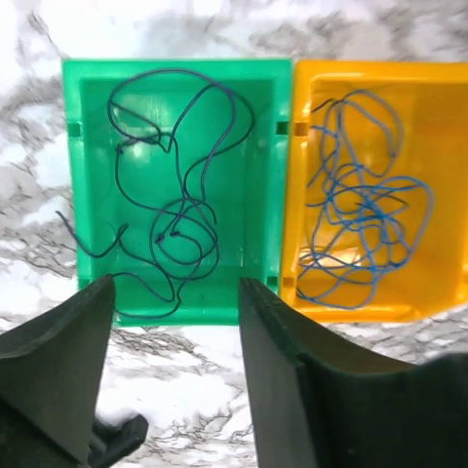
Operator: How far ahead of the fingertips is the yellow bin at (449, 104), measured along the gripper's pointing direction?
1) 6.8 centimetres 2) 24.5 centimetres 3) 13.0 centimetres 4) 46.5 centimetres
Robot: 3
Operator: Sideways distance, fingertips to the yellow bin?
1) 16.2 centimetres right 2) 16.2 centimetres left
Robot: 1
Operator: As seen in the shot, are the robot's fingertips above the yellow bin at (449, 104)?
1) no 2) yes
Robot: 1
